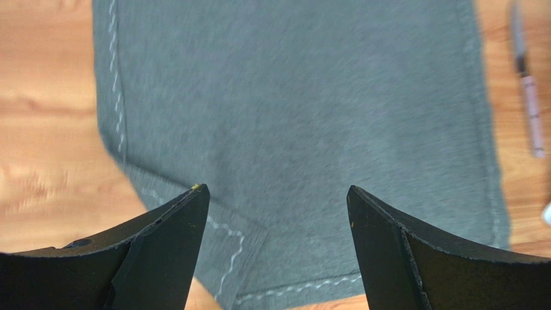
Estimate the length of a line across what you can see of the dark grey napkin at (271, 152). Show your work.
Actual size ≈ 47.9 cm
Endpoints: (113, 156), (493, 148)
Size in pixels = sqrt((493 - 113)^2 + (156 - 148)^2) = 380 px
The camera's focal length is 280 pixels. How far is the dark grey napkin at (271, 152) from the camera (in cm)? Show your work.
Depth = focal length * actual size / size in pixels = 280 * 47.9 / 380 = 35.3 cm
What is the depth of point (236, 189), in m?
0.317
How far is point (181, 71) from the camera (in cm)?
31.7
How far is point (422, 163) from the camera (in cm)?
35.8
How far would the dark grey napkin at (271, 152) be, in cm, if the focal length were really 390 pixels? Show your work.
Depth = focal length * actual size / size in pixels = 390 * 47.9 / 380 = 49.2 cm
